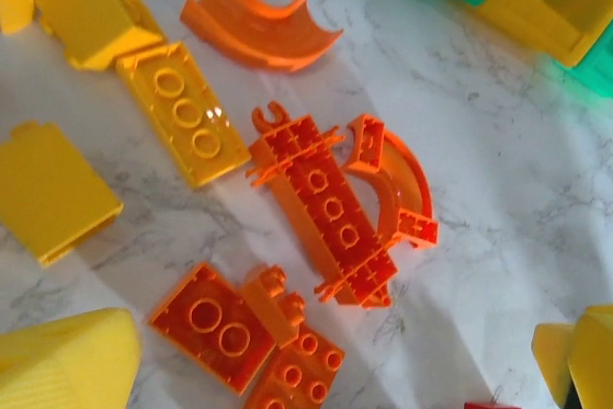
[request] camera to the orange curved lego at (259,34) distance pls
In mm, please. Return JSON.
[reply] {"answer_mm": 225}
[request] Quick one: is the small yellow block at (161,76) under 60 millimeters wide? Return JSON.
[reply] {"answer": true}
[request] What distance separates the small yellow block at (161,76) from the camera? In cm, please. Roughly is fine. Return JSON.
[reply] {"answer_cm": 20}
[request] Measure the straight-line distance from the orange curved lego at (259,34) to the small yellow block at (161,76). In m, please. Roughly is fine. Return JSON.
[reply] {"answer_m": 0.06}
